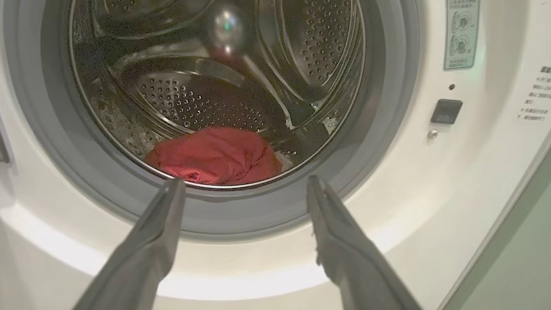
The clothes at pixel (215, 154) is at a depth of 49.4 cm.
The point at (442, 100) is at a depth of 27.6 cm.
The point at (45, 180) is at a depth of 28.5 cm.
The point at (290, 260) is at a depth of 37.9 cm.
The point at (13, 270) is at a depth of 32.8 cm.
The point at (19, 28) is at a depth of 21.1 cm.
